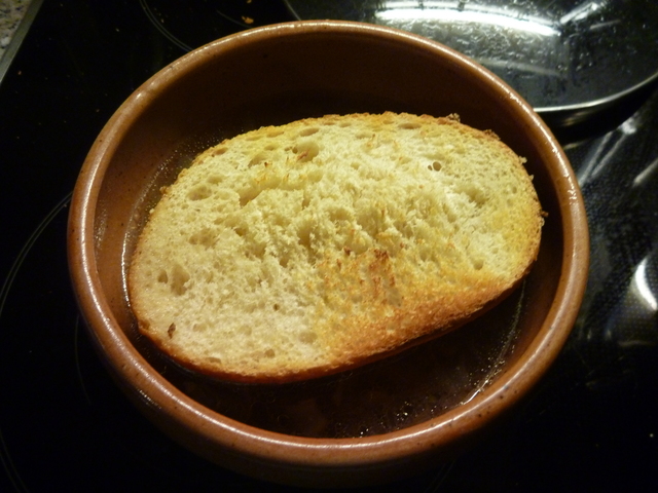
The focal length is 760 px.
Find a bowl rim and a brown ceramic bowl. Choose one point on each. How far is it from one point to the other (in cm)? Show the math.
Bowl rim: pixel (298, 444), depth ≈ 20.3 cm
Brown ceramic bowl: pixel (369, 395), depth ≈ 23.4 cm
Offset across the image ≈ 2.2 cm
Depth offset = 23.4 - 20.3 = 3.1 cm
Distance = √(offset across the image² + depth offset²) = √(2.2² + 3.1²) = 3.8 cm
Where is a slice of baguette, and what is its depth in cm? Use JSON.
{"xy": [332, 245], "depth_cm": 24.2}
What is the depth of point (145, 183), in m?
0.265
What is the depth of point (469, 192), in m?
0.261
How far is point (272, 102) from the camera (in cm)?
28.9
